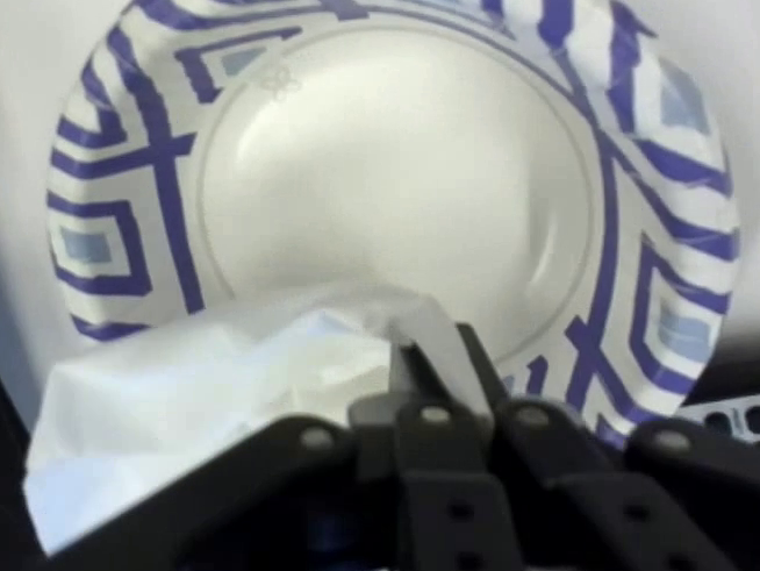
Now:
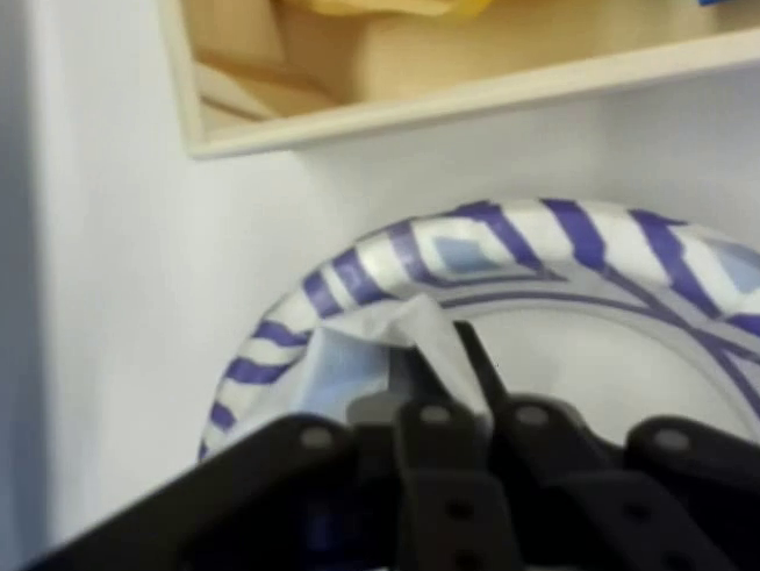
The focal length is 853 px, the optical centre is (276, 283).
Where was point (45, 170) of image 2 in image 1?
out of view
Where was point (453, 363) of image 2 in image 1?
moved
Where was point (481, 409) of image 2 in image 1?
on the gripper
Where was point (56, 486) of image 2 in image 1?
out of view
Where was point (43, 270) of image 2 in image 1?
out of view
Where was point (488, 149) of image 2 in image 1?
out of view
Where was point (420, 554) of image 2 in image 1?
on the gripper
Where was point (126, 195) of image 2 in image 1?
out of view
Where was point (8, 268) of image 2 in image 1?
out of view
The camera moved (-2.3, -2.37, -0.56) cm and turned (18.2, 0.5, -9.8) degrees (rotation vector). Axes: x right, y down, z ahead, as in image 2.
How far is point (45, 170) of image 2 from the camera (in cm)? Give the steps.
Match in image 1: out of view, so can't triangulate
Depth ≈ 22.7 cm
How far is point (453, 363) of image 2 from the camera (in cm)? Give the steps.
Match in image 1: it moved, so can't triangulate
Depth ≈ 14.7 cm
